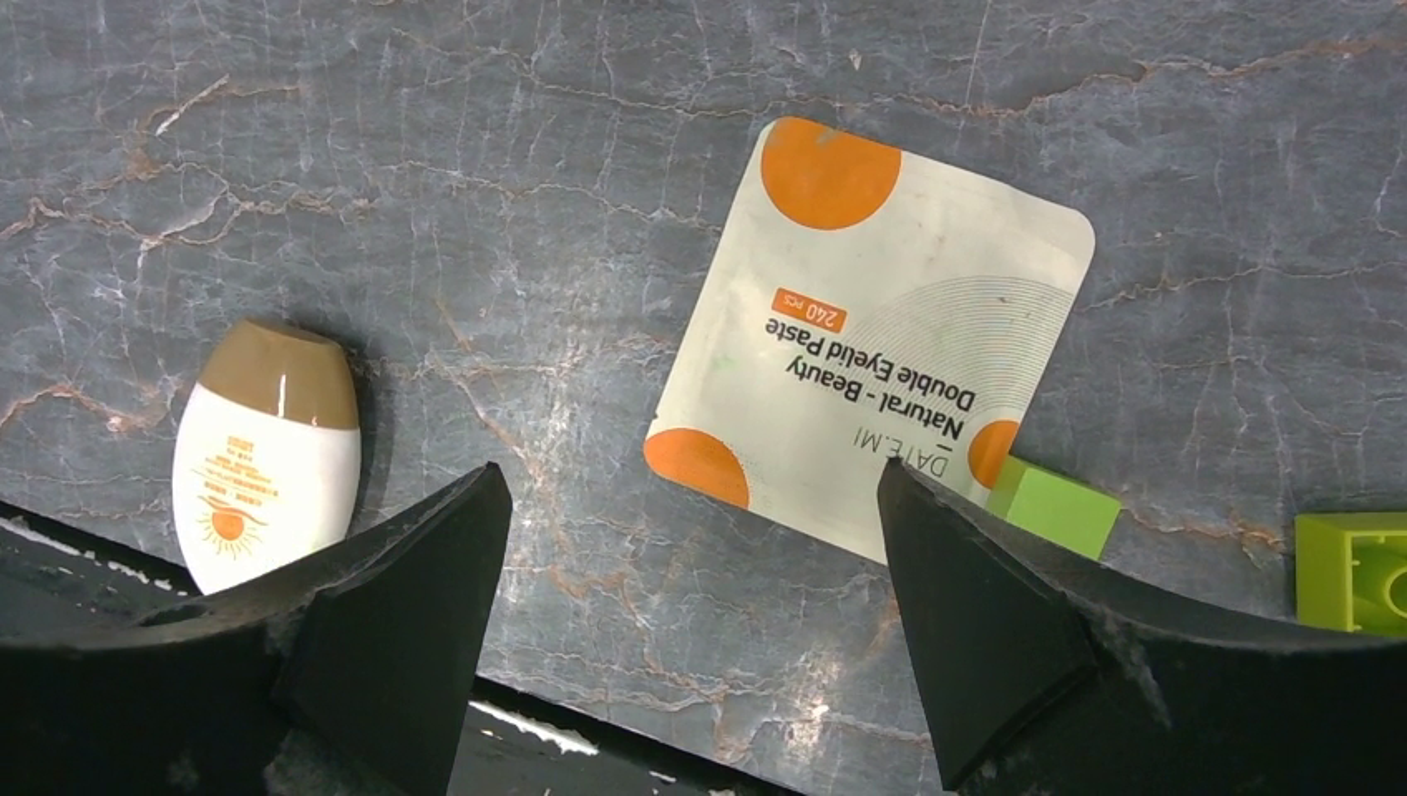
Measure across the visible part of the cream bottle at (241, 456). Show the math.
Real size ≈ 6.0 cm
Opposite edges: (175, 456), (359, 456)
Apparent size = 359 - 175 = 184 px
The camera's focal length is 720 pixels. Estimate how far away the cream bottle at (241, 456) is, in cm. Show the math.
Distance = focal length × real size / apparent size = 720 × 6.0 / 184 = 23.5 cm
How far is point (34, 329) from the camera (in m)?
0.26
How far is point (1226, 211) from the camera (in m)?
0.19
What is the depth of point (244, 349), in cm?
22.0
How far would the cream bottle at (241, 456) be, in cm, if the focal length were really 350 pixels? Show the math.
Distance = focal length × real size / apparent size = 350 × 6.0 / 184 = 11.4 cm
